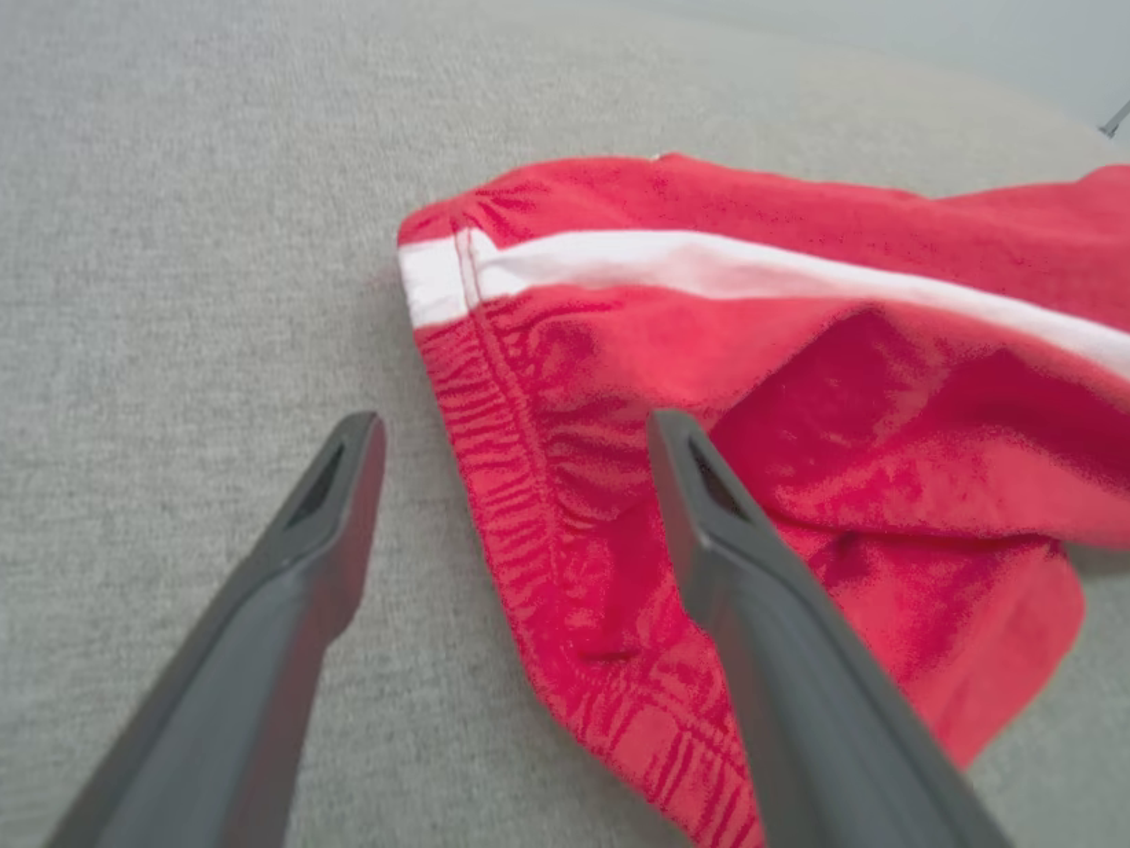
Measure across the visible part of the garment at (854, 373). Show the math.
True size ≈ 13.9 cm
Edges: (779, 176), (994, 735)
Size in pixels = √((994 - 779)² + (735 - 176)²) = 599 px
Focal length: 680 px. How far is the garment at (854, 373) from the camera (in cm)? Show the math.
Depth = focal length · true size / size in pixels = 680 · 13.9 / 599 = 15.8 cm
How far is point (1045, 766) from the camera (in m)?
0.17
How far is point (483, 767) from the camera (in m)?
0.13
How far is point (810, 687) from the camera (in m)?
0.06
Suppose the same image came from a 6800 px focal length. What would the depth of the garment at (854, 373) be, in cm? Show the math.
Depth = focal length · true size / size in pixels = 6800 · 13.9 / 599 = 157.8 cm
